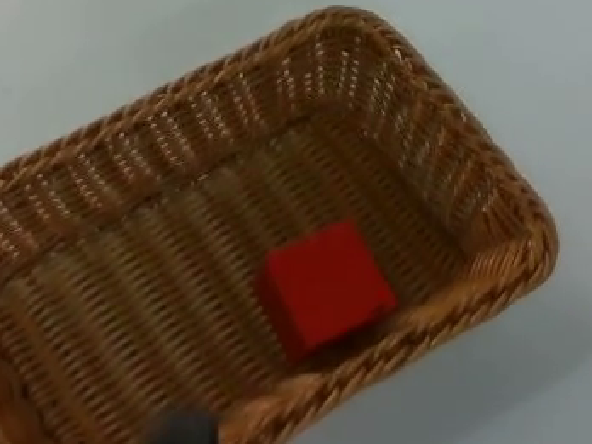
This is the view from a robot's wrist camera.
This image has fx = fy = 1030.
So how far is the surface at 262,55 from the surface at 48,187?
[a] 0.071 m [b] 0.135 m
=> b
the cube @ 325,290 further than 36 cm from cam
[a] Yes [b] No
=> a
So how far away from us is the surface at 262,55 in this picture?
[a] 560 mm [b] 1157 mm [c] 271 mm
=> a
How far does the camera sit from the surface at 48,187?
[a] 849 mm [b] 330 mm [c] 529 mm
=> c
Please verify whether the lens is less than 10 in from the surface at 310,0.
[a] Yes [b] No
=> b
